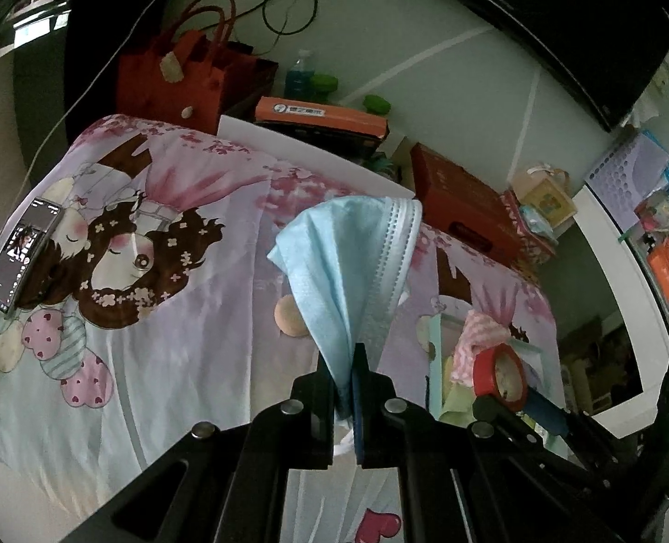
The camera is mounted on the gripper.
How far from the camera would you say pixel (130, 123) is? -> 37.3 cm
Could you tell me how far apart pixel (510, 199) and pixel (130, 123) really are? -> 99.7 cm
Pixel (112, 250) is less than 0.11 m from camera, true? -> no
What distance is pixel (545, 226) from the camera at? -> 64.8 cm
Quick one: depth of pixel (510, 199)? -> 74.1 cm
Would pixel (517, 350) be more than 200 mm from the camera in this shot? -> yes
